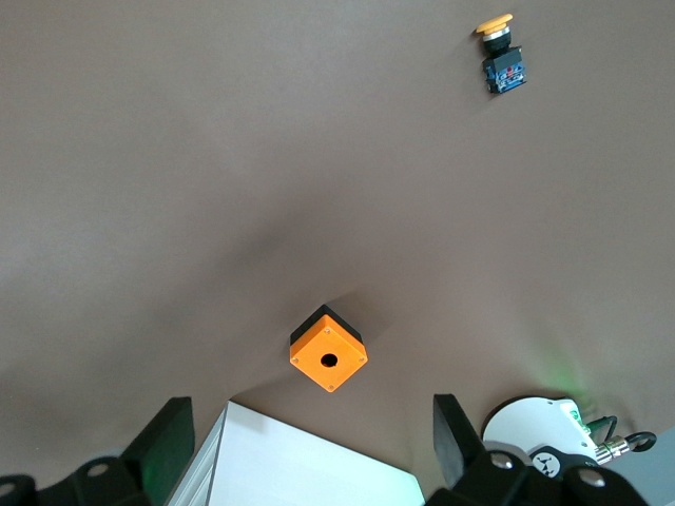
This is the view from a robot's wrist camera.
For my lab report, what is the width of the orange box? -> approx. 0.096m
